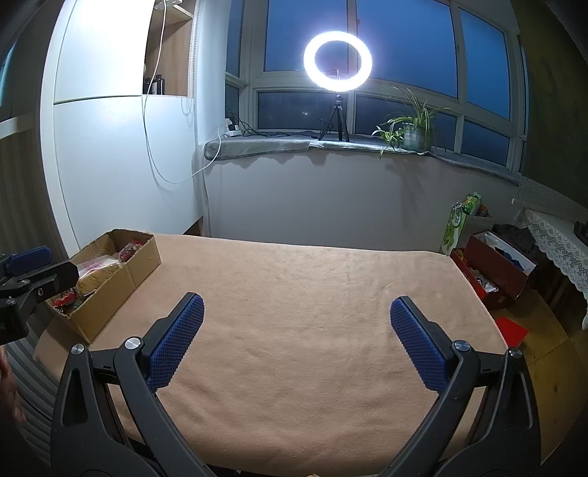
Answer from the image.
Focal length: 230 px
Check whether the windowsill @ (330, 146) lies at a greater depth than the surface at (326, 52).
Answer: No
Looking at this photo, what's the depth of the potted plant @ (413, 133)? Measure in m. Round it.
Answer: The potted plant @ (413, 133) sits about 0.73 m away.
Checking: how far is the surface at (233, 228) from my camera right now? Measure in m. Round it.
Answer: About 0.96 m.
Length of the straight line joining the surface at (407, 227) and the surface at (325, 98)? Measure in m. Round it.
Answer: Just about 1.03 m.
